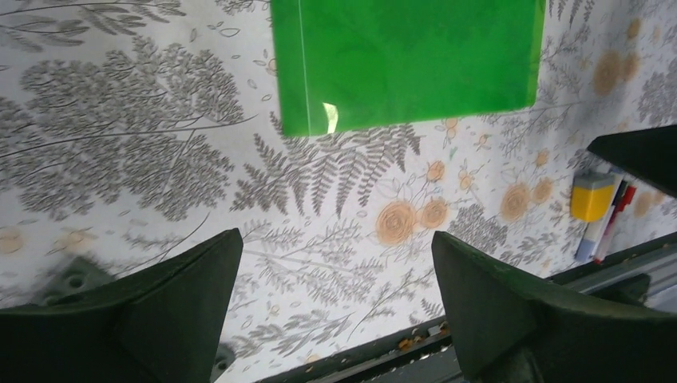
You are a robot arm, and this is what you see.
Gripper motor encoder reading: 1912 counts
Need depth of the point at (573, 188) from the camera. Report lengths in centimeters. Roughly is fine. Approx. 39 centimetres.
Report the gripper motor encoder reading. 1912 counts
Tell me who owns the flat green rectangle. I can't tell from the photo who owns it.
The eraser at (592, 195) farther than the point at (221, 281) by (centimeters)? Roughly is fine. Approx. 25 centimetres.
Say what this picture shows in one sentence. It shows a gripper's view of a botanical-patterned surface with a flat green rectangle, a yellow-and-grey block and some markers on it.
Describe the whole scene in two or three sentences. A pale surface printed with grey ferns, leafy sprigs and orange-tan flowers fills most of the view, with a flat green rectangle lying at the top. On the right are a yellow-and-grey block and some markers, one of them with red on it. Dark gripper fingers reach in from the bottom, and a dark rail-like edge runs along the lower right.
